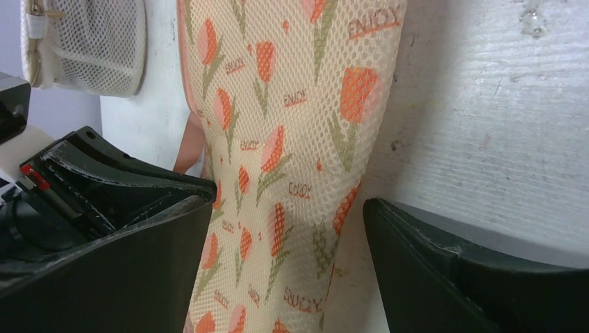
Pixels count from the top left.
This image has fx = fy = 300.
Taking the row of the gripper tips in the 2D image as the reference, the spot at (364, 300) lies below it.
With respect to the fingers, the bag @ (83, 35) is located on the left.
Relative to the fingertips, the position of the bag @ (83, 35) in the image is higher.
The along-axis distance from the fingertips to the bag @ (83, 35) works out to 24.9cm.
